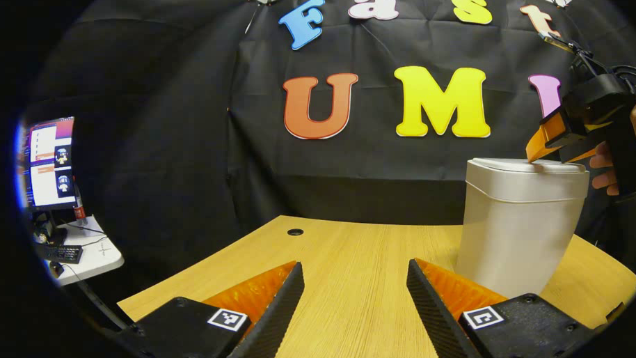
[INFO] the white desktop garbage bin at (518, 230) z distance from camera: 8 inches
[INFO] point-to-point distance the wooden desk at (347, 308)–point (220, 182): 28 inches
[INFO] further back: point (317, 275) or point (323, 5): point (323, 5)
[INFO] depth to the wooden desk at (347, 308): 12 inches
